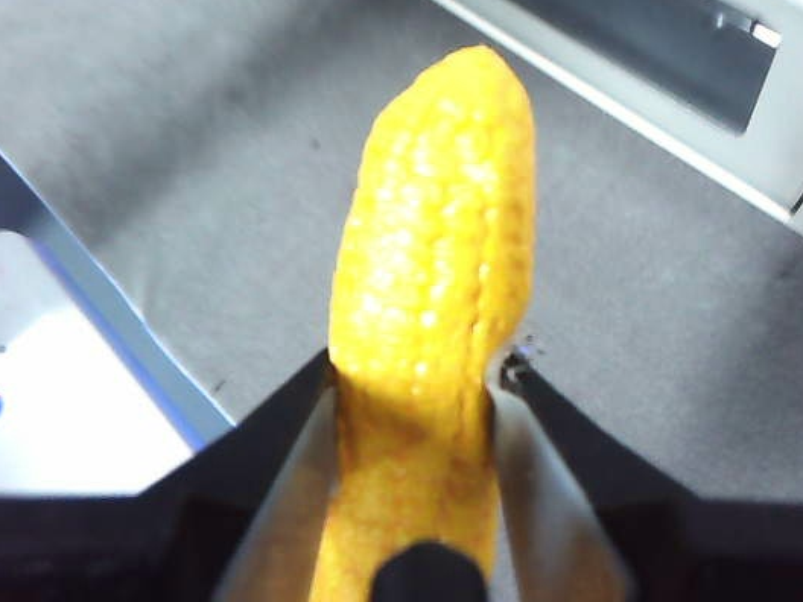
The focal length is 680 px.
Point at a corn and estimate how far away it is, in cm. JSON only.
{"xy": [431, 286], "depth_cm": 11.0}
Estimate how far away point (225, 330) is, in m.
0.41
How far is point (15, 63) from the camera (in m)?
0.53
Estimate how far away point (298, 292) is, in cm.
41.1
